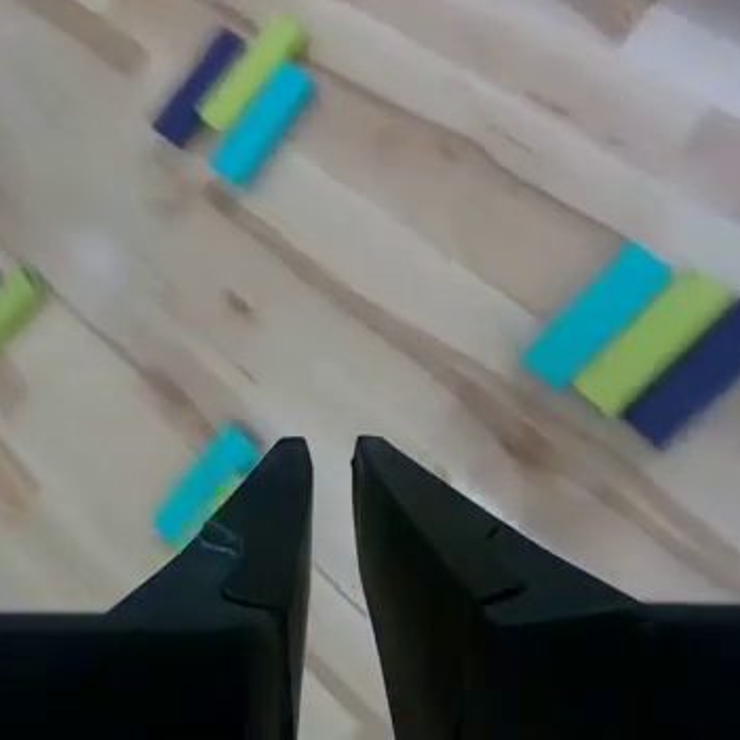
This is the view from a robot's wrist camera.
**Question:** To get the yellow-green block at (x=696, y=298) sliding toward the dark purple block at (x=178, y=121), which side of it do I hit, left or right, camera view?
**Answer:** Right.

**Question:** If this photo were mirrored left-to-right, would the dark purple block at (x=178, y=121) then appear to the right of the yellow-green block at (x=696, y=298)?
**Answer:** Yes.

